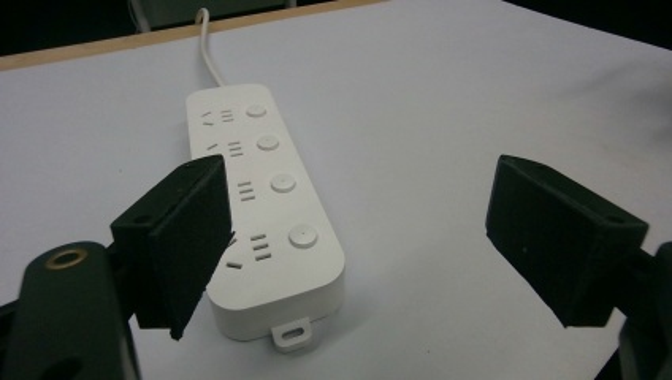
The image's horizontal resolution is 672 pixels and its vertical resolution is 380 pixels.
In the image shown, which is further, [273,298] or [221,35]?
[221,35]

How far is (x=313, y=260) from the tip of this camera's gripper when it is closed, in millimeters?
79

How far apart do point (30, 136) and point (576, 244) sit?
0.380m

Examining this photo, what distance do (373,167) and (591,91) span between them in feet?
0.957

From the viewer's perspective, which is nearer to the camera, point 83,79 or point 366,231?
point 366,231

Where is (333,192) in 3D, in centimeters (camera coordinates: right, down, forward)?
(-0.2, 0.1, 25.2)

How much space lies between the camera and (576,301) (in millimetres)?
74

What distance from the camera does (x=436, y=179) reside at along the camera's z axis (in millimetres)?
265

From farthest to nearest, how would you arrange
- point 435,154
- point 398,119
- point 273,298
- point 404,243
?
1. point 398,119
2. point 435,154
3. point 404,243
4. point 273,298

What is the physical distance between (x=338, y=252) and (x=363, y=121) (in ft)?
0.572

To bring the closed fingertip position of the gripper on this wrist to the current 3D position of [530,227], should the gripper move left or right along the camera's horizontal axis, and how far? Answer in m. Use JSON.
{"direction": "right", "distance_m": 0.044}

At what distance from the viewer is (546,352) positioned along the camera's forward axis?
17.3 centimetres

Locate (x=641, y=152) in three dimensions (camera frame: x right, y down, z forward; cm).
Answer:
(26.7, -3.3, 29.8)

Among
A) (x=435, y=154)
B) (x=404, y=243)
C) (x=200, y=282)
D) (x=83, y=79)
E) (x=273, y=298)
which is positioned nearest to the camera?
(x=200, y=282)

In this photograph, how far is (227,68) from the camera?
0.391m

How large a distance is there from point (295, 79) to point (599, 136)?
302mm

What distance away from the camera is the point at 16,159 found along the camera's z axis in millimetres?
267

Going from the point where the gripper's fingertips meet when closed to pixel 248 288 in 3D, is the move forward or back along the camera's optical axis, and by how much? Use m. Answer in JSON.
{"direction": "forward", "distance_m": 0.054}

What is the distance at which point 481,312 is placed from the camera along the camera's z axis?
0.187m

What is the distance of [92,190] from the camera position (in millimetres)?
242

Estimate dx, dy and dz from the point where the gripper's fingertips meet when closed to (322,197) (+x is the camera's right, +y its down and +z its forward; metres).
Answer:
(-0.014, 0.010, 0.140)

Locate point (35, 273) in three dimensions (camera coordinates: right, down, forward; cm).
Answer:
(-5.6, 1.5, 6.4)

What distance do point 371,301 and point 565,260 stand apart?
0.128 metres

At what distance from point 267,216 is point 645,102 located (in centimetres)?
42.0

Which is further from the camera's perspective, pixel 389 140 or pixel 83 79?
pixel 83 79

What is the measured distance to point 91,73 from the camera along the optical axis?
37.1 centimetres

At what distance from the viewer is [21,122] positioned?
0.991 ft
